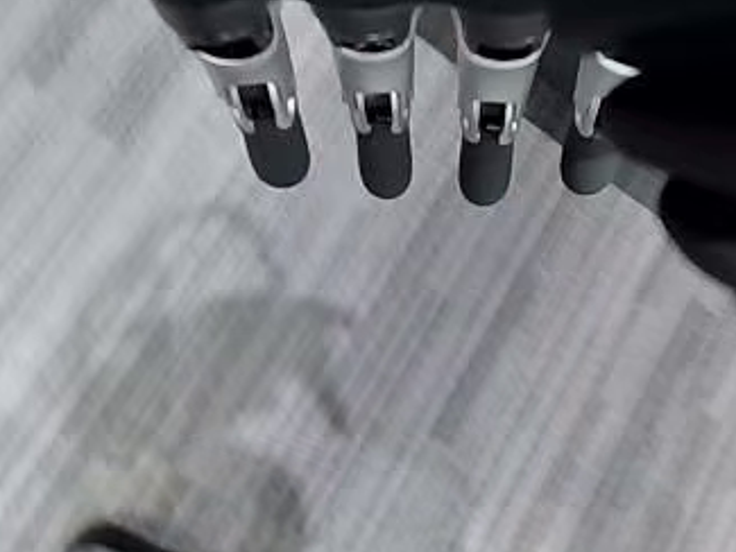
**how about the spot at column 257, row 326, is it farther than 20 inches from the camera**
yes

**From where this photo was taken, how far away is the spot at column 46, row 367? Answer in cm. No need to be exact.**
roughly 60 centimeters

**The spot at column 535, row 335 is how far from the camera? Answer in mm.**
roughly 653 millimeters

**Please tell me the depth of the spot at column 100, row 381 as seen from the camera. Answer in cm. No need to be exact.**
roughly 60 centimeters

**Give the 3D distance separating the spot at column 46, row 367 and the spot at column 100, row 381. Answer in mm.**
roughly 40 millimeters

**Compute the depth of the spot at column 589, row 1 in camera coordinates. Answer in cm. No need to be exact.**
roughly 6 centimeters

